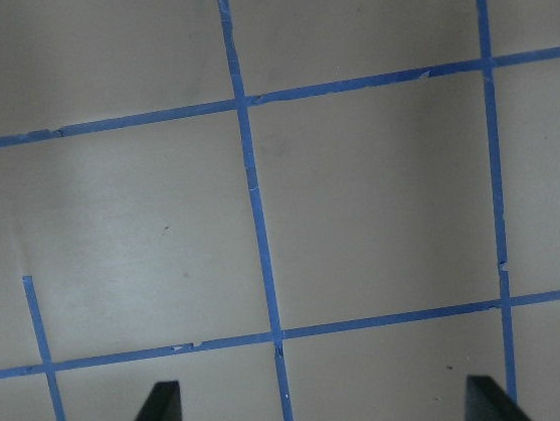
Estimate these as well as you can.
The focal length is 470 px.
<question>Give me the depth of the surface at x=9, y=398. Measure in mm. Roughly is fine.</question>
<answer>505 mm.</answer>
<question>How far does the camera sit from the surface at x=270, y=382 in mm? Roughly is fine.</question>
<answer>497 mm.</answer>
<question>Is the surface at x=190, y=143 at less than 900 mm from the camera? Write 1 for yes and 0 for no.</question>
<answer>1</answer>
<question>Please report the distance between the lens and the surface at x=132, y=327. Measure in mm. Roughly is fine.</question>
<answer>491 mm.</answer>
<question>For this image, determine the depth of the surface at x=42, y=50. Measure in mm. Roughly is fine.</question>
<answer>453 mm.</answer>
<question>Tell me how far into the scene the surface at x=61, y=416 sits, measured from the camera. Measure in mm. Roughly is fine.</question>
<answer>508 mm.</answer>
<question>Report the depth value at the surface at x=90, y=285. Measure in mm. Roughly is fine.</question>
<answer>485 mm.</answer>
